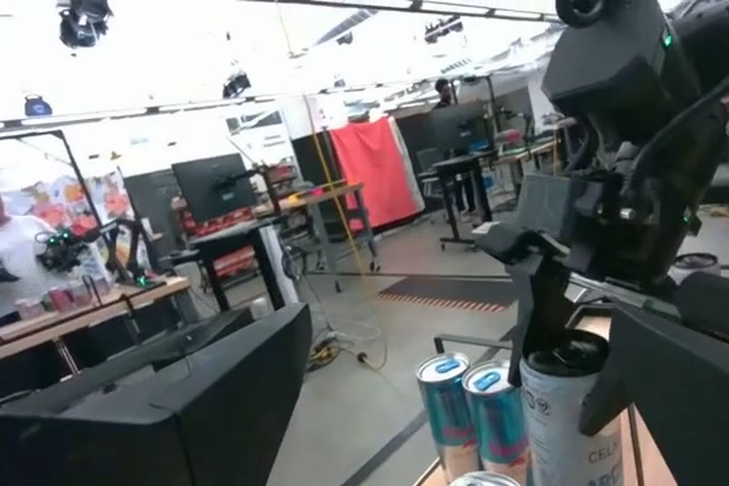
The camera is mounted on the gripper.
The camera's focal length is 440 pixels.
Camera-relative depth: does the canned beverage located at (440, 371) move closer or farther to get to the white can located at (575, 459)?

closer

Which way, left or right, should the white can located at (575, 459) be dragged across the image to reach the canned beverage located at (440, 371)?

left

